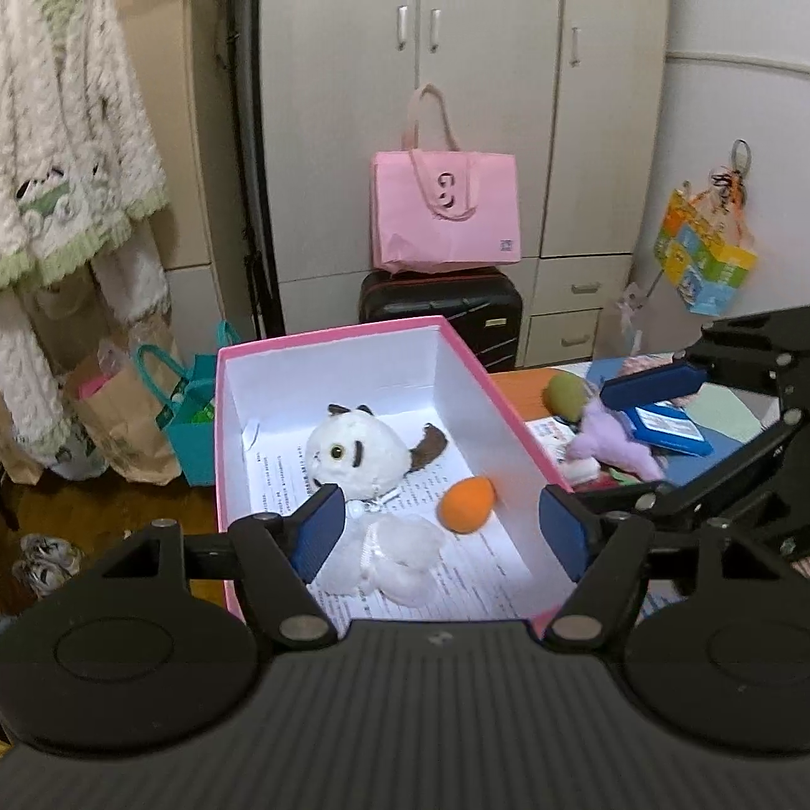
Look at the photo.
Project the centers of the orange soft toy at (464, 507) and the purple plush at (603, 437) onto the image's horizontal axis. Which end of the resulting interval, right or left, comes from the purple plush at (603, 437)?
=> right
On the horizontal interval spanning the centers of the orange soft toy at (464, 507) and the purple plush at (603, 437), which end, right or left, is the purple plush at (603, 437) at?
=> right
